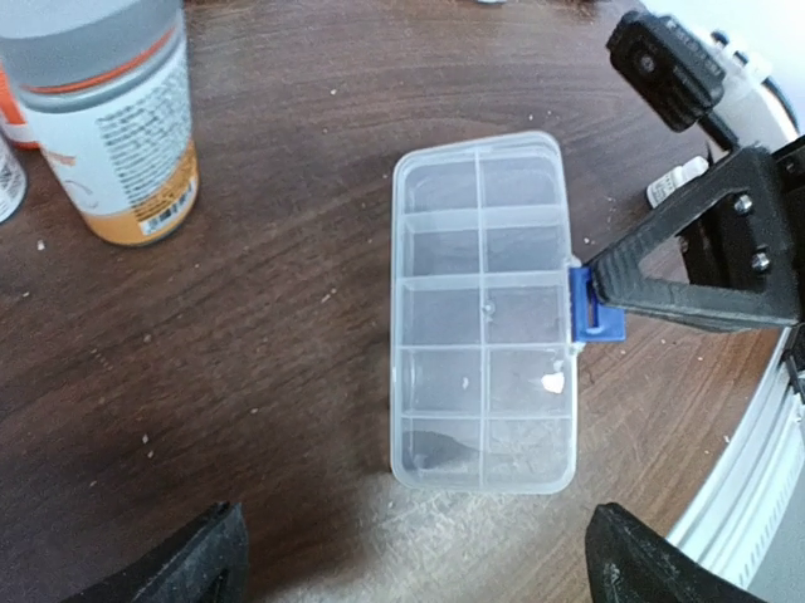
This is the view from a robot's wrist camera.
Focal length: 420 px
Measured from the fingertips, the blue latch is 0.086 meters away.
